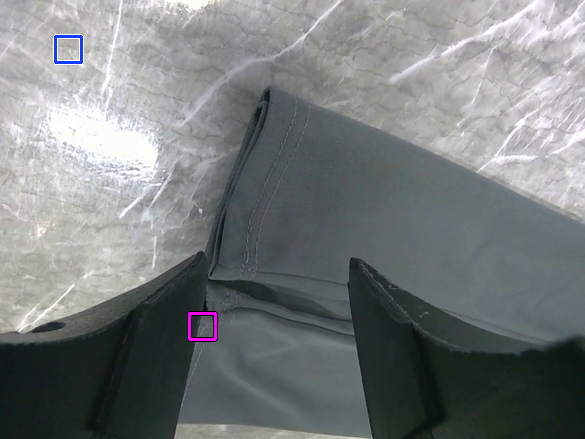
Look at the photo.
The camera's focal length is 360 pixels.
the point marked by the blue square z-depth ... 14.4 cm
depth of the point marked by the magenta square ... 21.4 cm
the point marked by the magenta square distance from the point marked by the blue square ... 15.4 cm
